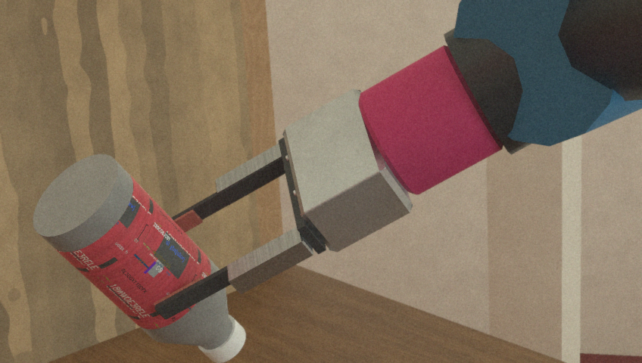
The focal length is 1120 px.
Which one is less deep in the scene, the point at (351, 262) or the point at (524, 126)? -> the point at (524, 126)
the bottle located at (134, 254) further than 0.9 m from cam -> no
Need depth of the point at (242, 48) from the camera. -> 1.36 m
Which has the larger depth value, the point at (365, 240) or the point at (550, 120)? -> the point at (365, 240)
The point at (98, 126) — depth? -> 1.25 m
Report the point-to-point distance between the point at (524, 126) and the bottle located at (134, 254). -> 0.23 m
